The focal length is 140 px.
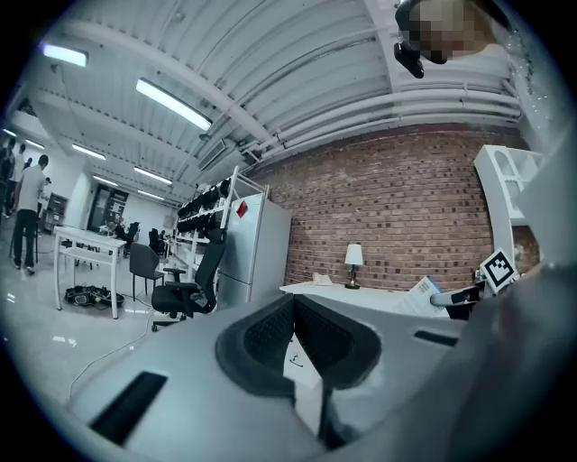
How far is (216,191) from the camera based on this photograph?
1783 millimetres

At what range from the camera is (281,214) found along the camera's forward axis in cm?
149.7

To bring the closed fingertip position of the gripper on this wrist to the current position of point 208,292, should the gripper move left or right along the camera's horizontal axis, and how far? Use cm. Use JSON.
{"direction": "left", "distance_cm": 70.9}

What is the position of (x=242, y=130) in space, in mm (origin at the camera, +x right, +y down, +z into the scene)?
(-812, -1665, 1943)

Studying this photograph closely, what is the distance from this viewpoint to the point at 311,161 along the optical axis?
5.810 feet

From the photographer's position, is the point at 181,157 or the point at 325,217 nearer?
the point at 325,217

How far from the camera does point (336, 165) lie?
153.0 cm

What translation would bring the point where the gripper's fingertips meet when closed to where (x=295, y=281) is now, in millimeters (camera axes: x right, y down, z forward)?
(53, 565, 1391)

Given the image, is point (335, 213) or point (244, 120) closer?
point (335, 213)

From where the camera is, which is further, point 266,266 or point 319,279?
point 266,266

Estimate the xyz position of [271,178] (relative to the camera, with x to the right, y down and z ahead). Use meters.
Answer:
(-0.301, -0.833, 2.163)

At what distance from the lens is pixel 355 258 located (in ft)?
3.449

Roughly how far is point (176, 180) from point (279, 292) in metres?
4.620

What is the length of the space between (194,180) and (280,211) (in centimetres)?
375.4

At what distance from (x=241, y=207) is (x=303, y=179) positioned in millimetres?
937

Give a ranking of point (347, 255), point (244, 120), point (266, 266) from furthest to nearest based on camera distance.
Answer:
point (244, 120) > point (266, 266) > point (347, 255)

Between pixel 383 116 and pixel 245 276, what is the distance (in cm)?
225.4

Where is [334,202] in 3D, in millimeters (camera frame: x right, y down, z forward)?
(489, -287, 1454)

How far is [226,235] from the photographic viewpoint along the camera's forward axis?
1.385 metres

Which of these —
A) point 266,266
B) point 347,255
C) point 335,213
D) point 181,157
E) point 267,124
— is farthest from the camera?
point 181,157

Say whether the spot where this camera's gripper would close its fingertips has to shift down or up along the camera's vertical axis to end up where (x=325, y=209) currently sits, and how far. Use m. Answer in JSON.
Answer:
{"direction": "up", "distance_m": 0.264}

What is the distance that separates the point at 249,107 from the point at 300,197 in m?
1.526

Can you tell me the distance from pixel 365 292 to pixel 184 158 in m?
3.945

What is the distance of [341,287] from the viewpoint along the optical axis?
3.490 feet

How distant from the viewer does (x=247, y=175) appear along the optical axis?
265.1 cm

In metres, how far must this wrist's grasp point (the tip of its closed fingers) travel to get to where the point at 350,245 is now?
1.139

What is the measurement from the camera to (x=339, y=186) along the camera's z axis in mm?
1455
